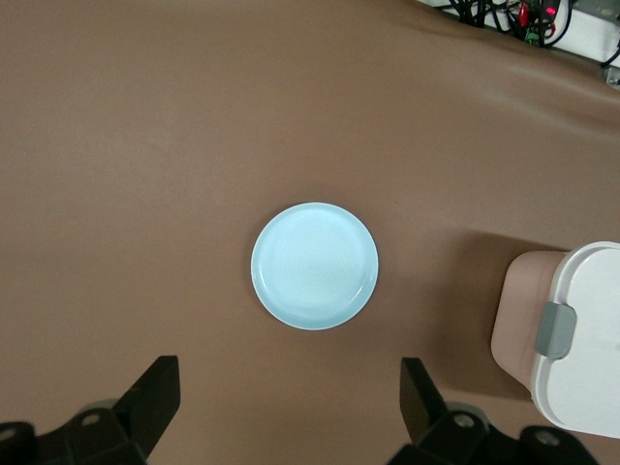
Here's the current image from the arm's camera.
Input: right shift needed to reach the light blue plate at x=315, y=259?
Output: Yes
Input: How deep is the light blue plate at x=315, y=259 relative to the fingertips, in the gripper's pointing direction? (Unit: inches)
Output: 15.6 inches
